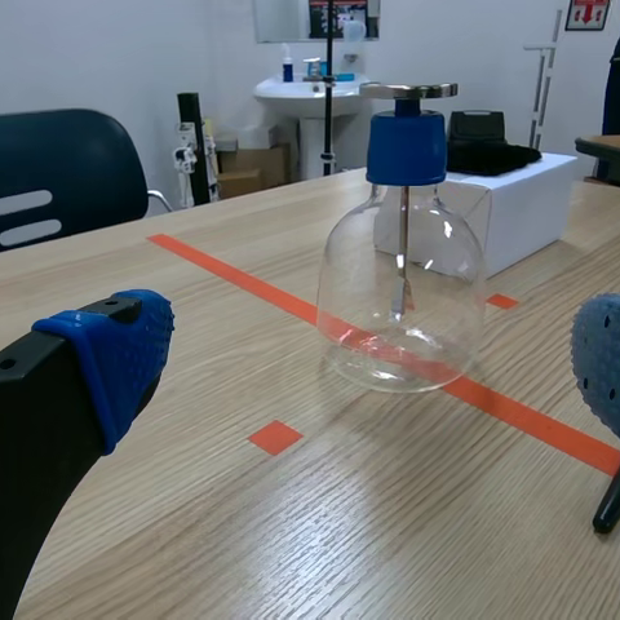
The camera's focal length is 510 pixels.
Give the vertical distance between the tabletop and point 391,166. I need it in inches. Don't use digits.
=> Five inches.
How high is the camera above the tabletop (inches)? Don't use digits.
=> Seven inches.
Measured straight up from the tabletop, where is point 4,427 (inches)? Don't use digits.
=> Five inches.
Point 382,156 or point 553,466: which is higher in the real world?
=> Point 382,156.
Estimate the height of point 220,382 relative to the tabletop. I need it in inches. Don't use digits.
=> Zero inches.
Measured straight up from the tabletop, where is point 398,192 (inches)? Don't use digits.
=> Four inches.
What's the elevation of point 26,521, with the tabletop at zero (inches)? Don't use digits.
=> Four inches.
